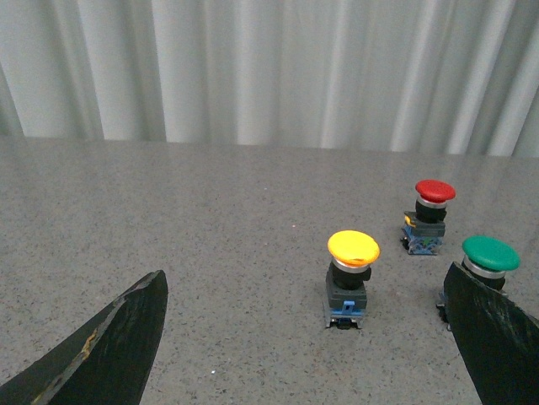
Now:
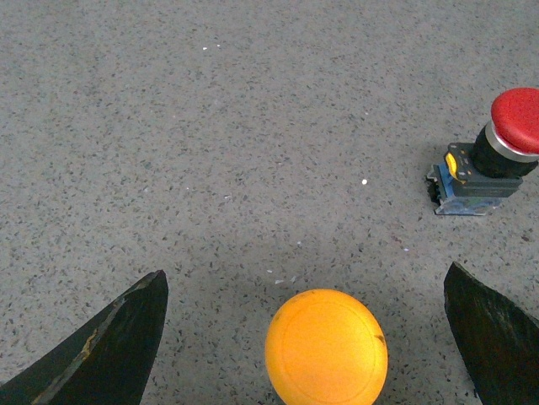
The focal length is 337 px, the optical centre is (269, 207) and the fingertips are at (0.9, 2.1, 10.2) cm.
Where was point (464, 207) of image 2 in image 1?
[423, 248]
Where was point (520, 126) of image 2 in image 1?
[430, 191]
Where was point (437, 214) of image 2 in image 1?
[410, 254]
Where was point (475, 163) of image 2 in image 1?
[418, 217]
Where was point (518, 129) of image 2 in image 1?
[430, 192]
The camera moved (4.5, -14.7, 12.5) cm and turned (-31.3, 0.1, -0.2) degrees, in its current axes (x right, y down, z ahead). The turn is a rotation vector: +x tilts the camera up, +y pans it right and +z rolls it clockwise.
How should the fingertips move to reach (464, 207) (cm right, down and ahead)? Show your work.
In image 1: (423, 248)
Lens distortion: small
Corrected for the turn = (423, 248) rotated by (31.3, -0.1, 0.2) degrees = (436, 55)
Shift in y = 55 - 207 = -152 px
Pixels from centre = 55 - 207 = -152 px
Depth = (focal length × move down - pixels from centre × move ahead) / shift = (337 × (-14.7) - (-152) × 12.5) / (-152) = (-4953.9 - (-1900)) / (-152) = -3053.9 / (-152) = 20.1 cm
Right of the camera ≈ 11.8 cm
Down from the camera ≈ 0.0 cm
From the fingertips = (right, down, depth) - fingertips = (11.8, 0.0, 20.1) - (0.9, 2.1, 10.2) = (10.9, -2.1, 9.9) cm
Between the fingers? no
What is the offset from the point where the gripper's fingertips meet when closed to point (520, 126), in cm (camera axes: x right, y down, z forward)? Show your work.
In image 1: (430, 191)
Lens distortion: small
Corrected for the turn = (430, 191) rotated by (31.3, -0.1, 0.2) degrees = (463, -20)
Shift in y = -20 - 126 = -146 px
Pixels from centre = -20 - 207 = -227 px
Depth = (focal length × move down - pixels from centre × move ahead) / shift = (337 × (-14.7) - (-227) × 12.5) / (-146) = (-4953.9 - (-2837.5)) / (-146) = -2116.4 / (-146) = 14.5 cm
Right of the camera = (x - centre x) × depth / focal length = (520 - 269) × 14.5 / 337 = 10.8 cm
Down from the camera = (y - centre y) × depth / focal length = (126 - 207) × 14.5 / 337 = -3.5 cm
From the fingertips = (right, down, depth) - fingertips = (10.8, -3.5, 14.5) - (0.9, 2.1, 10.2) = (9.9, -5.6, 4.3) cm
Between the fingers? no
